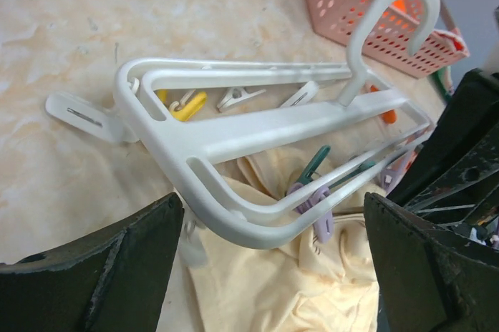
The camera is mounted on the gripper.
The purple clip near (325,228), when compared with the white clip near (237,94) in the photo, sits on the right.
If the yellow clip near (188,112) were picked up and set down at the purple clip near (325,228), it would have traveled across the image to the right.
In image terms, the vertical direction the purple clip near (325,228) must move to reach the yellow clip near (188,112) is up.
The answer for where the purple clip near (325,228) is vertically in the image relative to the white clip near (237,94) is down.
